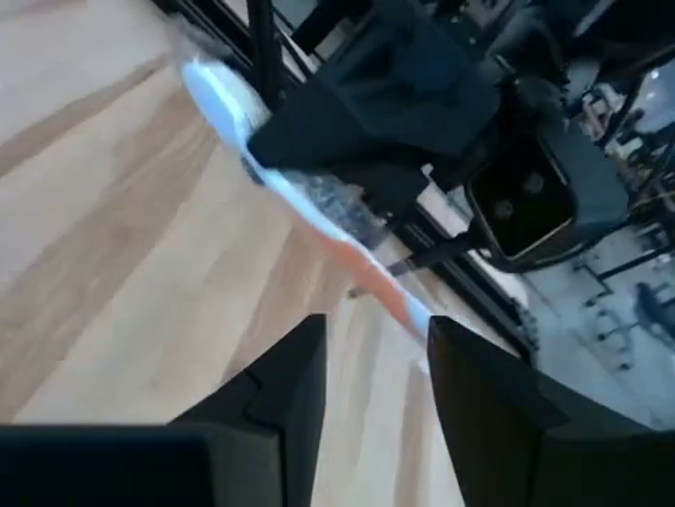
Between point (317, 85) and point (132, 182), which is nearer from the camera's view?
point (317, 85)

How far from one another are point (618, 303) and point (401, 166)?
17.431 feet

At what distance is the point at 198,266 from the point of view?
33.6 centimetres

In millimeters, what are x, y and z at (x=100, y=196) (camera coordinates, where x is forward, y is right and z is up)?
(305, -160, 38)

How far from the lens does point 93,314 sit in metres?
0.27

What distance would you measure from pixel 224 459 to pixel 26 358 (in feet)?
0.81

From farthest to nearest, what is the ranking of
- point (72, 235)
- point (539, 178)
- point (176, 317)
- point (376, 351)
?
point (376, 351) > point (176, 317) > point (72, 235) > point (539, 178)

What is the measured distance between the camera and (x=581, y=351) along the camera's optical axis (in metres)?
3.56

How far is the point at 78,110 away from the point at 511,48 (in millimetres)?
296

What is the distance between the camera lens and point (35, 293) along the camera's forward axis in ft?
0.82

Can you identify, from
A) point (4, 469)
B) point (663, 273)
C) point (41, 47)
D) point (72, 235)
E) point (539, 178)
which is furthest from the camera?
point (663, 273)

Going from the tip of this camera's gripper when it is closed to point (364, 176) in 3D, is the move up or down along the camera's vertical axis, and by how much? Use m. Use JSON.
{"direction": "up", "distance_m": 0.048}

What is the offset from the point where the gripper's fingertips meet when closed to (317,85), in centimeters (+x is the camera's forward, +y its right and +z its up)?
(4.3, -1.7, 7.5)

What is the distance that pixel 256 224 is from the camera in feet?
1.31

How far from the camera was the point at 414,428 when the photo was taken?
420mm

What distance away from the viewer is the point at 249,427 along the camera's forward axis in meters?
0.06

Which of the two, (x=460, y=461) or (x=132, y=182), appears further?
(x=132, y=182)

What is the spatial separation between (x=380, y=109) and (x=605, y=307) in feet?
16.97

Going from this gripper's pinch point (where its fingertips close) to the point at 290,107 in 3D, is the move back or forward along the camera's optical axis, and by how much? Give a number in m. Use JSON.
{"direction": "forward", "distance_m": 0.038}

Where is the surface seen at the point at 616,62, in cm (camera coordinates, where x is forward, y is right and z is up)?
(19.3, 11.9, 8.1)

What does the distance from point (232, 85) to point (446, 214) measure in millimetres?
598

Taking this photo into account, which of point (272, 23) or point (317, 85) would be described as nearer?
point (317, 85)

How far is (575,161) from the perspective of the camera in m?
0.18

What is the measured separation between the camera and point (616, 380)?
3799mm

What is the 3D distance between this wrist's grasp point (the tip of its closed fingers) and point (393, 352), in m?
0.35

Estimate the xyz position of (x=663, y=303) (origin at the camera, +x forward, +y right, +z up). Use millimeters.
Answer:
(4017, 2880, -442)

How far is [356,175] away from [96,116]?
25.8cm
